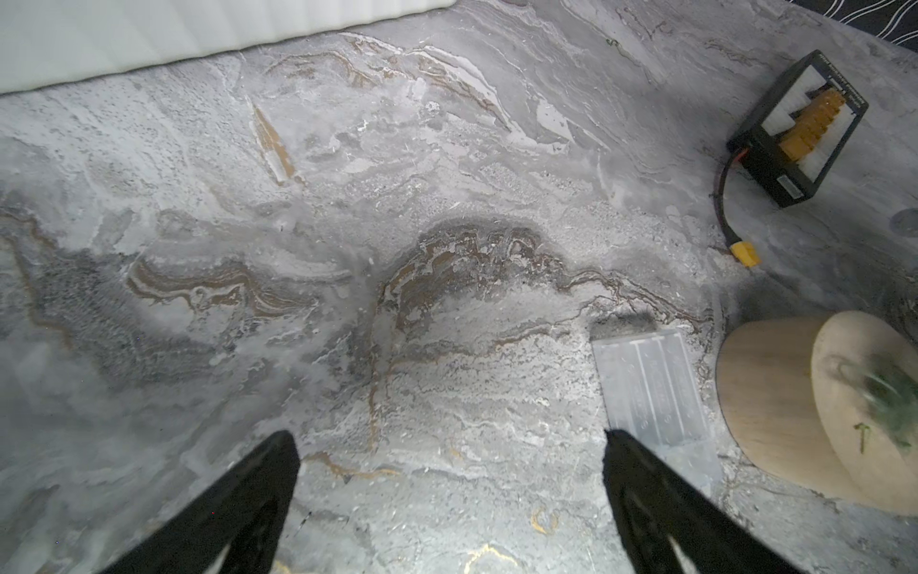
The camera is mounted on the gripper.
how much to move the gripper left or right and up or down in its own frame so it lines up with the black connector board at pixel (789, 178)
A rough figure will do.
right 260 mm / up 36 mm

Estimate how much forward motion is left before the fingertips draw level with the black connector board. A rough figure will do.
about 188 mm

